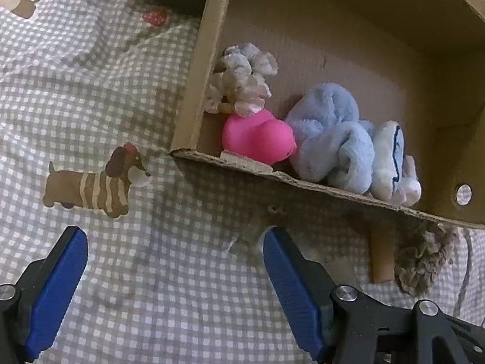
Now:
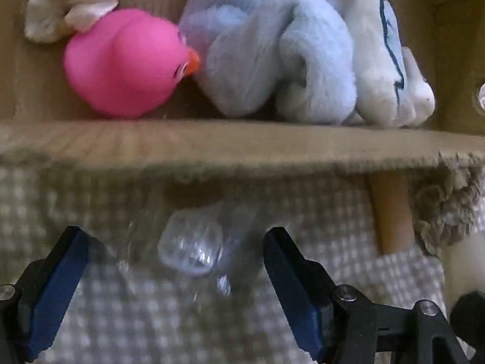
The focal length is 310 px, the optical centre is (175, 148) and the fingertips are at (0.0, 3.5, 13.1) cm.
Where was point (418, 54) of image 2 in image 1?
[418, 161]
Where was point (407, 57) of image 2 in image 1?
[409, 163]
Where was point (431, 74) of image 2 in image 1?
[425, 175]
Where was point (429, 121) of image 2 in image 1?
[416, 205]
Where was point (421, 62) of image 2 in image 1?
[419, 166]
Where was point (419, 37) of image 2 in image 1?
[421, 150]
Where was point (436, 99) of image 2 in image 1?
[422, 192]
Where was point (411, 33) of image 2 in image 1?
[416, 147]
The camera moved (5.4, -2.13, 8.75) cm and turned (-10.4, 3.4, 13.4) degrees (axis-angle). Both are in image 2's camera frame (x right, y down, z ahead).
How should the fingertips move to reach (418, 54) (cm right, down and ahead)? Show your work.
Match in image 1: (418, 161)
Lens distortion: too large to triangulate
Depth by eye ≈ 14.9 cm
Right of the camera ≈ 15.9 cm
Down from the camera ≈ -6.1 cm
Offset = (right, down, depth) − fingertips = (15.9, -6.1, 14.9) − (0.0, 3.5, 13.1) = (15.9, -9.6, 1.8) cm
Between the fingers? no
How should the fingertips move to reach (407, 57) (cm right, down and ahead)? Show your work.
Match in image 1: (409, 163)
Lens distortion: too large to triangulate
Depth by eye ≈ 13.8 cm
Right of the camera ≈ 13.6 cm
Down from the camera ≈ -5.3 cm
Offset = (right, down, depth) − fingertips = (13.6, -5.3, 13.8) − (0.0, 3.5, 13.1) = (13.6, -8.8, 0.7) cm
Between the fingers? no
